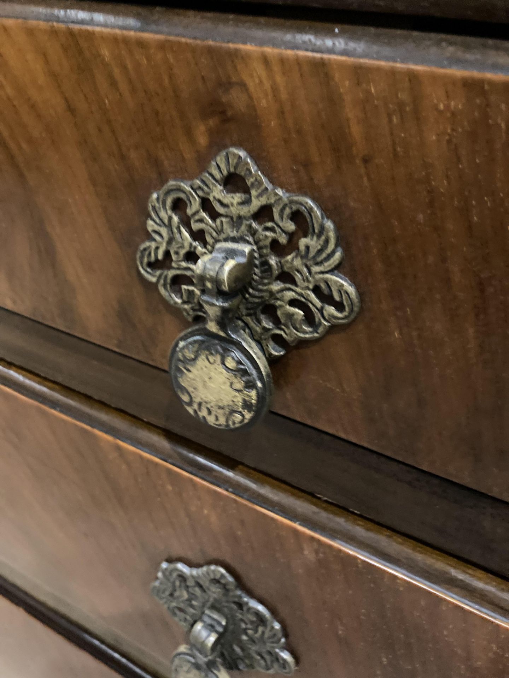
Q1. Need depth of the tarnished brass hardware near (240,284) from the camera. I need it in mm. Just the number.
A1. 173

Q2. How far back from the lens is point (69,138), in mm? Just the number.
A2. 188

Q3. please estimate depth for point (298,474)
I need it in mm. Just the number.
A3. 210

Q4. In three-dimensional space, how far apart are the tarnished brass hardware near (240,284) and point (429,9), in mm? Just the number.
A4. 66

